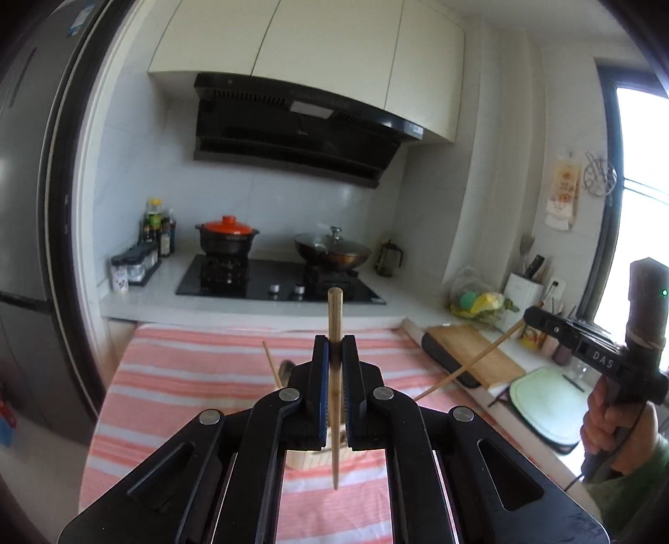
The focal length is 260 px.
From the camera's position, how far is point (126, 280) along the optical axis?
2.022 feet

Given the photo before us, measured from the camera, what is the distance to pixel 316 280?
103.0 centimetres

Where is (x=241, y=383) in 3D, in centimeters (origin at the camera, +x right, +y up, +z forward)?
(-20.2, -23.6, 51.6)

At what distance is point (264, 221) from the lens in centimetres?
120.7

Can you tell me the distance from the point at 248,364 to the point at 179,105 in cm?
117.0

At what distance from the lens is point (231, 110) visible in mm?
796

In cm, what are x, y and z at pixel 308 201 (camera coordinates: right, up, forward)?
(-11.7, 37.6, 124.6)

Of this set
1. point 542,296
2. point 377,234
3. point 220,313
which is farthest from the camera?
point 377,234

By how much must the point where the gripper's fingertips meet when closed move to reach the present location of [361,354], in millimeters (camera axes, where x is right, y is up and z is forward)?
(86, -192, 601)

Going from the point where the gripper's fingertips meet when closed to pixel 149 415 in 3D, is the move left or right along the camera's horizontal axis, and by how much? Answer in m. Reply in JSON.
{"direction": "left", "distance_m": 0.346}

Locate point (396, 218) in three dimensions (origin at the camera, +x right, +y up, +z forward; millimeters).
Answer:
(358, 328, 1394)

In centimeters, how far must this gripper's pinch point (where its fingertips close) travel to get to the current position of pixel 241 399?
44.9

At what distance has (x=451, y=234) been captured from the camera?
1012mm

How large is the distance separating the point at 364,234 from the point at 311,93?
2.701 feet

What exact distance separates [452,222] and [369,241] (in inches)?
20.44

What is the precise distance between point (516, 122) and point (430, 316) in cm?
98.0

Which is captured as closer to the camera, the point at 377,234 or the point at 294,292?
the point at 294,292

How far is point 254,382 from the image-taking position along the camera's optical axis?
20.85 inches

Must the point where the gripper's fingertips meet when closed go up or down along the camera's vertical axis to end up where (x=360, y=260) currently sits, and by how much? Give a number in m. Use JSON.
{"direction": "up", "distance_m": 0.099}

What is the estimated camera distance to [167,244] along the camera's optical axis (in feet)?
3.16

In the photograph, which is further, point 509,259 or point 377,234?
point 377,234

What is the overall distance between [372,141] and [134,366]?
1.19 m

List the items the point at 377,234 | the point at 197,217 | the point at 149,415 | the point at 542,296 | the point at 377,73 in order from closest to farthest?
the point at 149,415
the point at 377,73
the point at 542,296
the point at 197,217
the point at 377,234

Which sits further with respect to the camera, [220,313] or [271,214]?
[271,214]

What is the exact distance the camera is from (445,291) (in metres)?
1.07

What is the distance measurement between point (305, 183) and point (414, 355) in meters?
0.92

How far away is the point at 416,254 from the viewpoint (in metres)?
1.22
